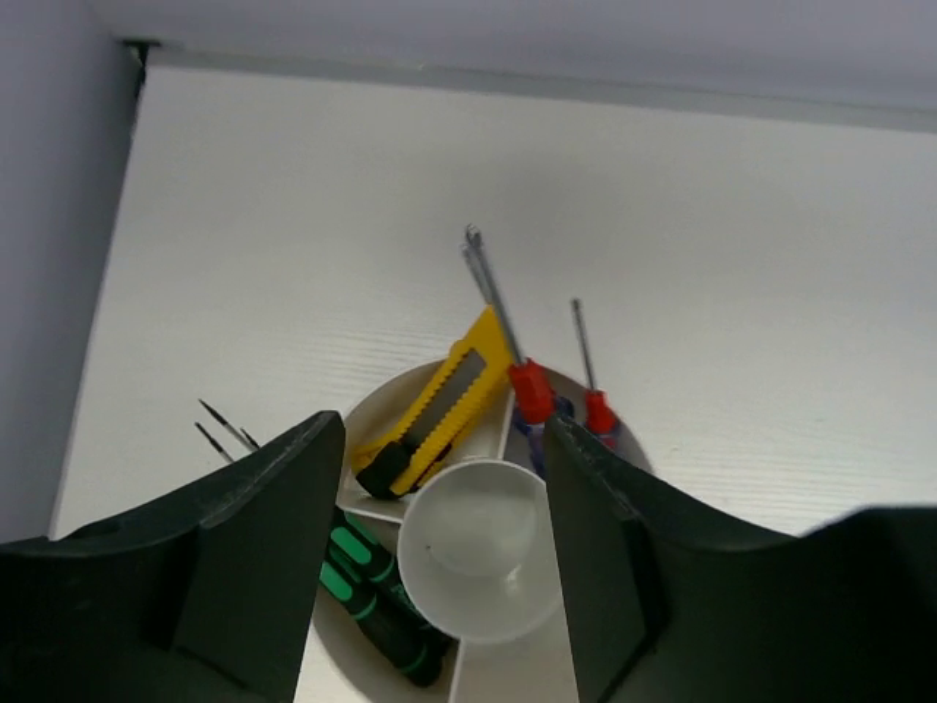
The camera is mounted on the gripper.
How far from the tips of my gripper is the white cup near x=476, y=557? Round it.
9 centimetres
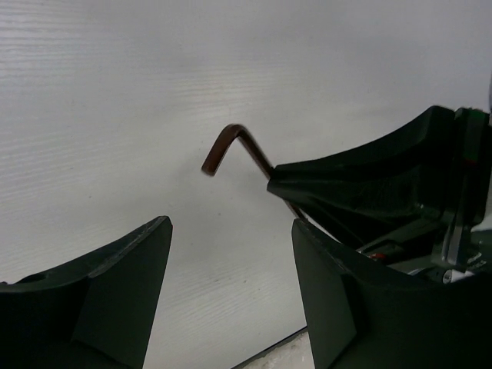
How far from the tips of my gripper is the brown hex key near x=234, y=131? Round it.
5 centimetres
